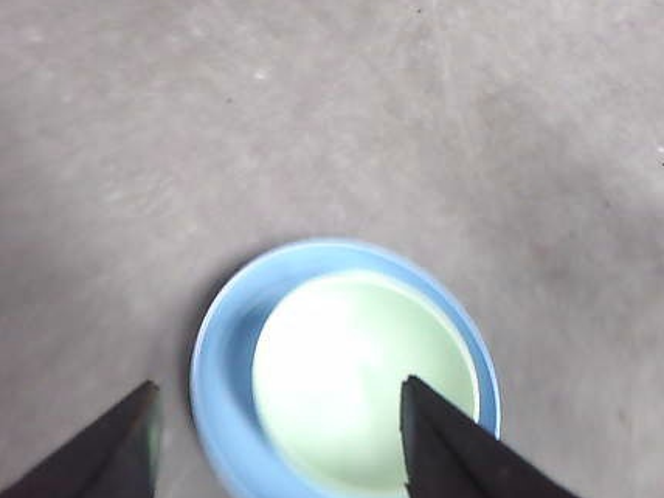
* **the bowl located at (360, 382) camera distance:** 47.0 centimeters.
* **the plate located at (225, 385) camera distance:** 43.7 centimeters.
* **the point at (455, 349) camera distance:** 45.0 centimeters.
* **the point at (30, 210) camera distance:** 46.2 centimeters.
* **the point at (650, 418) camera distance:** 52.5 centimeters.
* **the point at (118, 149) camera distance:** 50.3 centimeters.
